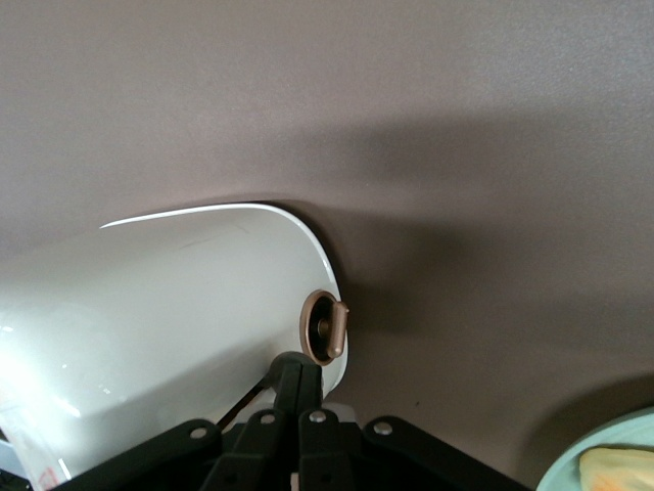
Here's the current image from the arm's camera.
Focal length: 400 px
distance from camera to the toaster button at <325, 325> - 21.0 cm.
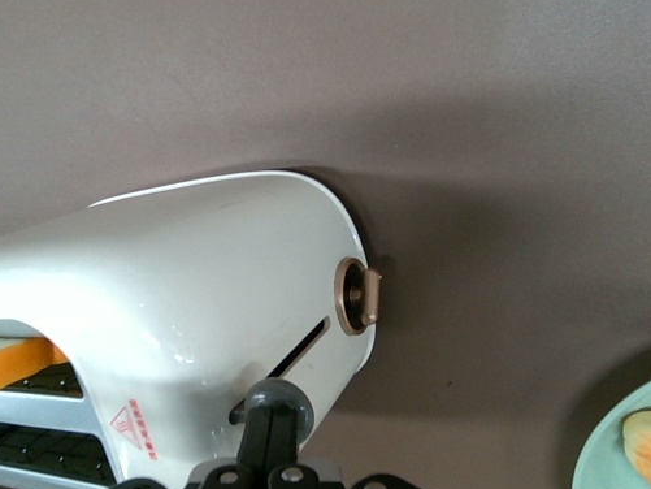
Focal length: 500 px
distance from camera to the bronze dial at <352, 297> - 25.5 cm.
